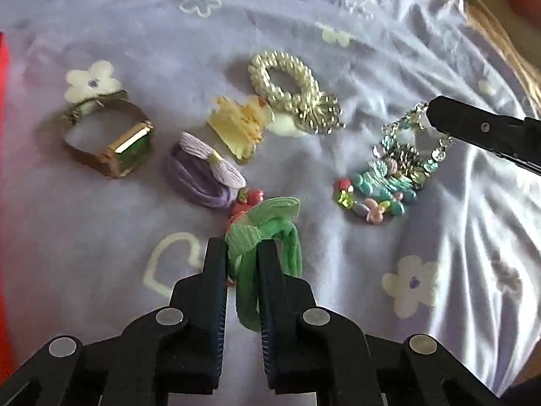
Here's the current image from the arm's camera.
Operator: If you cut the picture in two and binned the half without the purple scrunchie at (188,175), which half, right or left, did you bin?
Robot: right
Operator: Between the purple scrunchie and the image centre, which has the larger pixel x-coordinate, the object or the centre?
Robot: the centre
